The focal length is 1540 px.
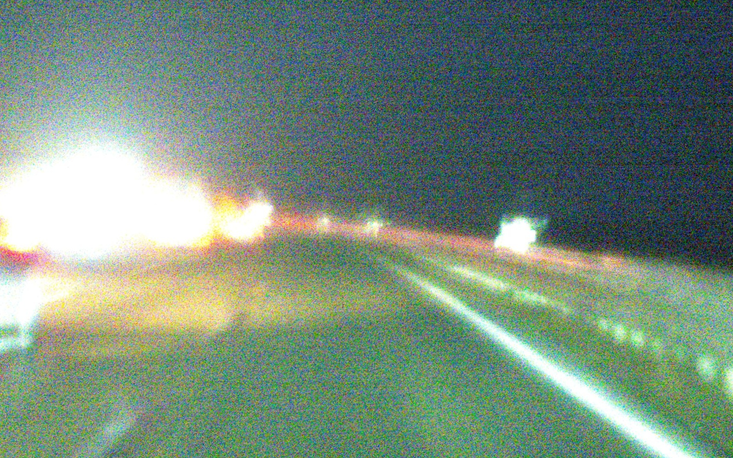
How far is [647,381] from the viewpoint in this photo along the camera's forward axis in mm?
14055

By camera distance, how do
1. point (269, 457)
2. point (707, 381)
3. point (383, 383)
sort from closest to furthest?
point (269, 457) < point (707, 381) < point (383, 383)

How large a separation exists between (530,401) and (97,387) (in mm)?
3832

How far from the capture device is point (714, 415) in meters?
11.7

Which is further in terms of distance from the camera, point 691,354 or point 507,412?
point 691,354

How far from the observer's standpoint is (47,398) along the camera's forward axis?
12948mm

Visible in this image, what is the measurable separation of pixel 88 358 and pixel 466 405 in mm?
4999

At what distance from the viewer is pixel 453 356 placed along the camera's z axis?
54.0 ft

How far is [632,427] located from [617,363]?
5.04m

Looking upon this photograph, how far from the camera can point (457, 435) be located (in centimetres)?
1079

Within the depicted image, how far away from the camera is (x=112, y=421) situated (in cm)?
1125

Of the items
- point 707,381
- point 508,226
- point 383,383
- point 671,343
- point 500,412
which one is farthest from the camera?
point 508,226

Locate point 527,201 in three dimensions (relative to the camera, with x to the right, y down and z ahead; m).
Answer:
(2.68, -0.45, 25.57)

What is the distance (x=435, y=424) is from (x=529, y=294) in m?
15.4

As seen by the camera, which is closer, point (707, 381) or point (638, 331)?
point (707, 381)

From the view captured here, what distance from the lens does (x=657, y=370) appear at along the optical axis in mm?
14221

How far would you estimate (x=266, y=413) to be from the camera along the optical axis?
11829 mm

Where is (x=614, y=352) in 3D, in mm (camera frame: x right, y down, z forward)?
(2689, 1334, 16692)

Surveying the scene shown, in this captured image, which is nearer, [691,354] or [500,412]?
[500,412]

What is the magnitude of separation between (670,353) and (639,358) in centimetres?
30

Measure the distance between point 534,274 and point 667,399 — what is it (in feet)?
41.4

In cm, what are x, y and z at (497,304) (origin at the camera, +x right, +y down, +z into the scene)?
(227, 129, 2664)

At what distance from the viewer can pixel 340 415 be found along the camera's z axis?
39.2 ft
